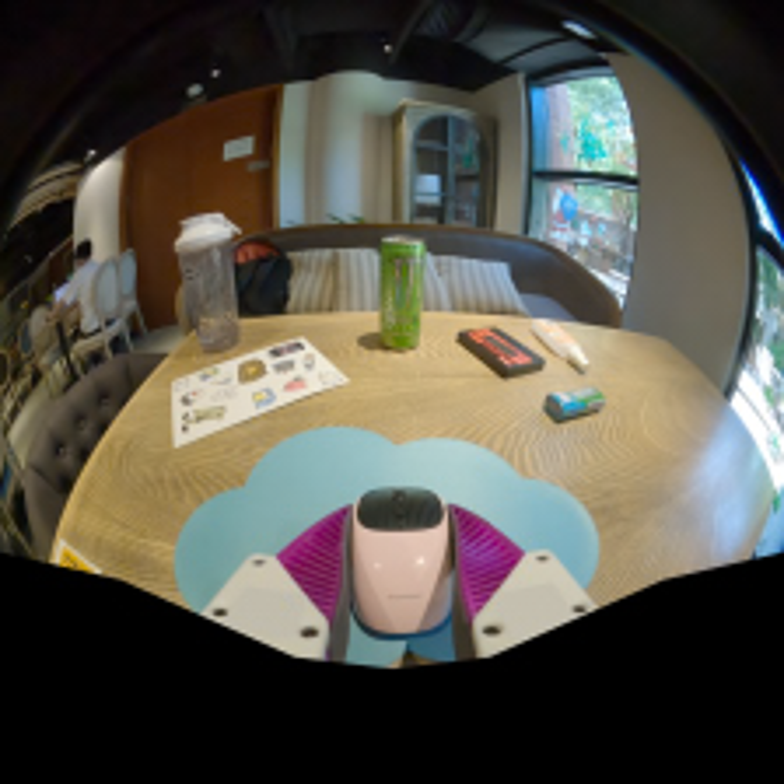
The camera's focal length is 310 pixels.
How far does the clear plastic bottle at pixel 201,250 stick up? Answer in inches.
7.9
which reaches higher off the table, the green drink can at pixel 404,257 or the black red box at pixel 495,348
green drink can
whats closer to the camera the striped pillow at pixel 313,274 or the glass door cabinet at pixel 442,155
striped pillow
